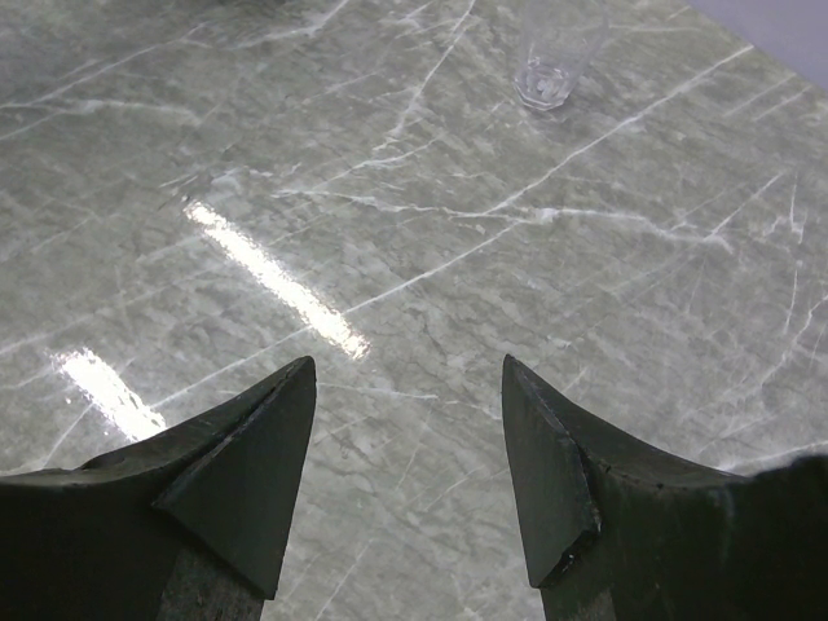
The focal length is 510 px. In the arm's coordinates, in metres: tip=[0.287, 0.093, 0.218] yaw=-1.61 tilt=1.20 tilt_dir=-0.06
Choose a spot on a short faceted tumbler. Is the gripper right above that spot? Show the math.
Short faceted tumbler: at (564, 31)
Spot straight below the gripper: (404, 431)
Error right in the picture ≈ 0.139 m
Error up in the picture ≈ 0.355 m
Picture right, in the arm's axes = (cos(yaw), sin(yaw)) = (cos(-1.61), sin(-1.61)) = (-0.039, -0.999)
Picture up, in the arm's axes = (-sin(yaw), cos(yaw)) = (0.999, -0.039)
Move = error right × picture right + error up × picture up = 0.139 × (-0.039, -0.999) + 0.355 × (0.999, -0.039) = (0.349, -0.153) m
Target = tip + move = (0.287, 0.093) + (0.349, -0.153) = (0.636, -0.060) m
Distance to move = √(0.349² + (-0.153)²) = 0.381 m
Lined up (within 0.02 m)? 0.381 ≥ 0.02, so no
